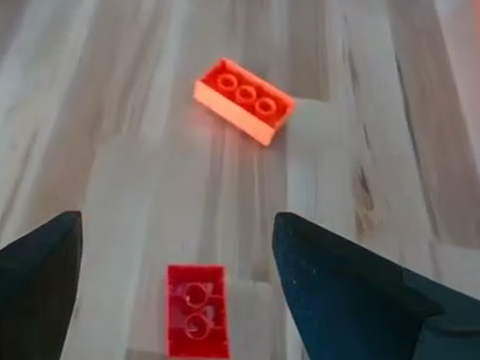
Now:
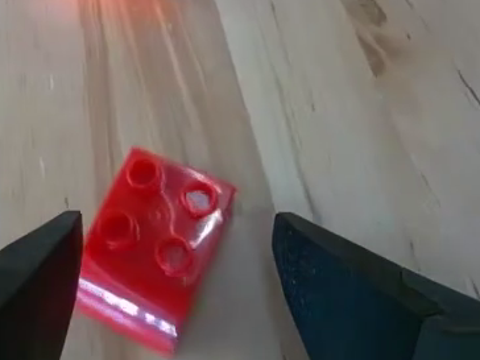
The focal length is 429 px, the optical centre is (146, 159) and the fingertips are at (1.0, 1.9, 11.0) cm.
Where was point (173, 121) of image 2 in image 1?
[247, 230]
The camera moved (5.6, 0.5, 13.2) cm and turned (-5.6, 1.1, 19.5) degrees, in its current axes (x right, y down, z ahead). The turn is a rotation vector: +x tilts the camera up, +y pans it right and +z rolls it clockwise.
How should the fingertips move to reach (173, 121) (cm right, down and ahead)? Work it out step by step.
In image 1: (247, 230)
Lens distortion: small
Without the rotation = (247, 230) rotated by (5.6, -1.1, -19.5) degrees = (248, 152)
Shift in x = 248 - 173 = 75 px
Pixels from centre = 248 - 146 = 102 px
Depth = (focal length · move right - pixels from centre · move ahead) / shift = (429 · 5.6 - 102 · 13.2) / 75 = (2402.4 - 1346.4) / 75 = 1056 / 75 = 14.1 cm
Right of the camera = (x - centre x) · depth / focal length = (173 - 146) · 14.1 / 429 = 0.9 cm
Down from the camera = (y - centre y) · depth / focal length = (121 - 159) · 14.1 / 429 = -1.2 cm
From the fingertips = (right, down, depth) - fingertips = (0.9, -1.2, 14.1) - (1.0, 1.9, 11.0) = (-0.1, -3.1, 3.1) cm
Would the fingertips close on that exact spot? no
